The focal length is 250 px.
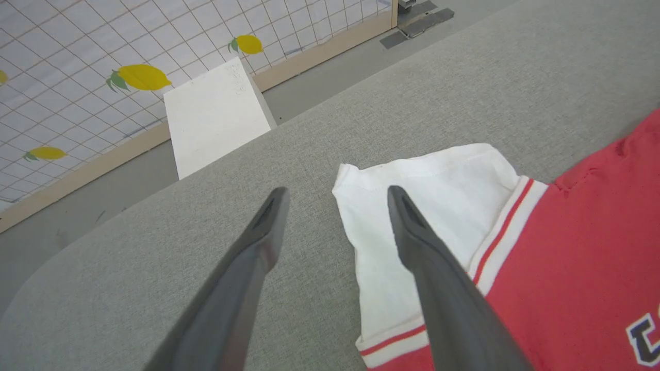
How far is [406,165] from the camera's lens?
0.651 ft

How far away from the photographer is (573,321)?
0.461 ft

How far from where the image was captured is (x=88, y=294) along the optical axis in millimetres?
221

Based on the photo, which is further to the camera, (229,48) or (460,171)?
(229,48)

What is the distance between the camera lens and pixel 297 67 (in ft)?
2.50

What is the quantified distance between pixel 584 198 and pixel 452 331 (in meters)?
0.19

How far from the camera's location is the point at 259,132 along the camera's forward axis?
0.54m

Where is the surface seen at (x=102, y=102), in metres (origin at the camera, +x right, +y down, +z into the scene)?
(-0.554, -0.181, 0.590)

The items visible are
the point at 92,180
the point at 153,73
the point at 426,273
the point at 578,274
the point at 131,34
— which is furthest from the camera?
the point at 92,180

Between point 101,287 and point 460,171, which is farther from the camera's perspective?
point 101,287

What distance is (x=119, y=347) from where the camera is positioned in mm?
192

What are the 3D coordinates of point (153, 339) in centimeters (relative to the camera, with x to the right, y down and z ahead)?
(-13.7, 12.7, 18.8)

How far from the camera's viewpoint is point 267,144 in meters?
0.26

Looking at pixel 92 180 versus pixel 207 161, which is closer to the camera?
pixel 207 161

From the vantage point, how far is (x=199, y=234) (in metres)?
0.22

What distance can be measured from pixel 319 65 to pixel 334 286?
2.492 feet

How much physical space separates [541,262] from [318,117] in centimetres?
21.3

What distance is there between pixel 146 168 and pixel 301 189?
764 millimetres

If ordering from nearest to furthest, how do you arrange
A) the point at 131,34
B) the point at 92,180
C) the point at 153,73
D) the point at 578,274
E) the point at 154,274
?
the point at 578,274 → the point at 154,274 → the point at 131,34 → the point at 153,73 → the point at 92,180

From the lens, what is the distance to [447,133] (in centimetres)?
21.0

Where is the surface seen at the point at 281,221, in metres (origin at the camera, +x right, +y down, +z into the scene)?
(-0.018, 0.017, 0.094)

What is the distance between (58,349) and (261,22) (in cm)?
67.0
